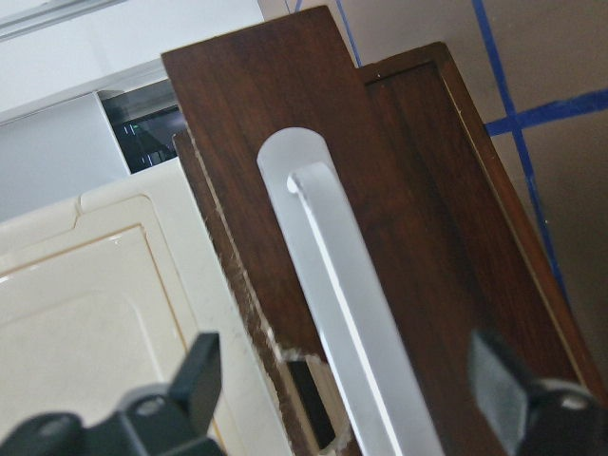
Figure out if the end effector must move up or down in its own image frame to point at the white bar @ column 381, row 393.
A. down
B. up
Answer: A
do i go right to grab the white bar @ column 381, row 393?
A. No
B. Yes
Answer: B
